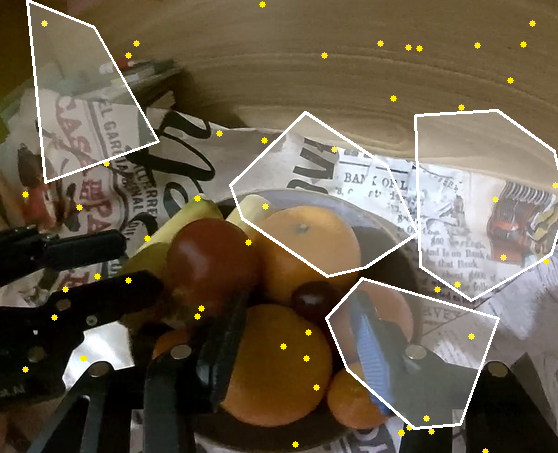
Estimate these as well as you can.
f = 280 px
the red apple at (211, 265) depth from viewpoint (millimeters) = 124
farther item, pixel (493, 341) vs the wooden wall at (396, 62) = wooden wall at (396, 62)
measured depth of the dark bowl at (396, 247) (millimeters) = 185
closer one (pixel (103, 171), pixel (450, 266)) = pixel (450, 266)
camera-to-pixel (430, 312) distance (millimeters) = 169
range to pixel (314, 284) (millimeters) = 135
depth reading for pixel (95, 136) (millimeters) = 208
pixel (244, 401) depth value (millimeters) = 107
